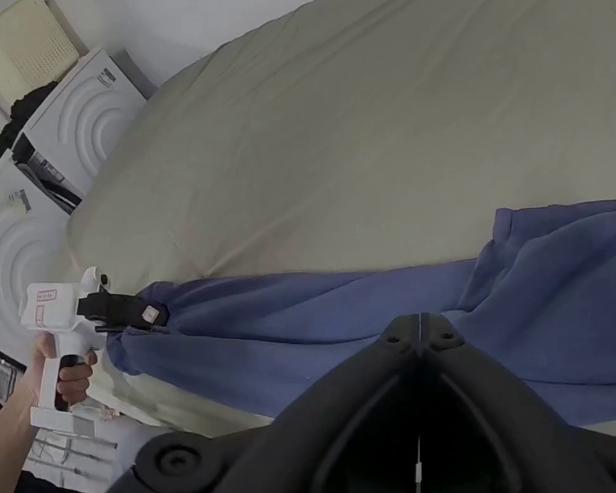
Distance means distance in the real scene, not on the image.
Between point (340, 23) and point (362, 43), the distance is 178 millimetres.
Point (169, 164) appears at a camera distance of 736 millimetres.
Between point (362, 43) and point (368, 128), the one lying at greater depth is point (362, 43).
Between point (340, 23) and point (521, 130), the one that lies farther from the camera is point (340, 23).
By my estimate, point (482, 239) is 263 millimetres from the camera.
